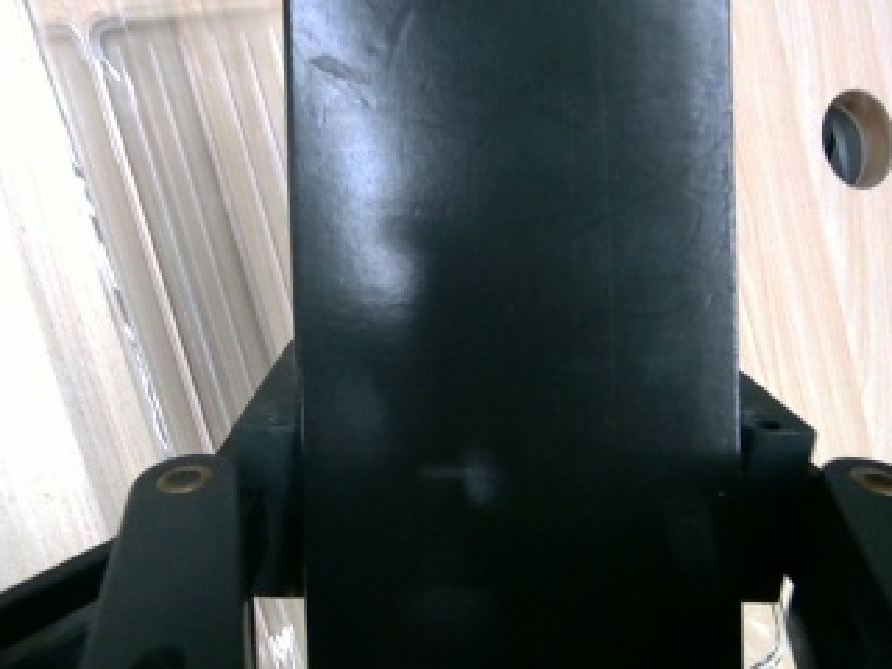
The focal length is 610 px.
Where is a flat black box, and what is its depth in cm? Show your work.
Location: (514, 319)
Endpoints: (296, 338), (734, 330)
Apparent size = √((734 − 296)² + (338 − 330)²) = 438 px
Actual size ≈ 5.0 cm
Distance = focal length × actual size / apparent size = 610 × 5.0 / 438 = 7.0 cm
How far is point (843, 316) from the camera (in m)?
0.299
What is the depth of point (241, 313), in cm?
21.4
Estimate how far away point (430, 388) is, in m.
0.069
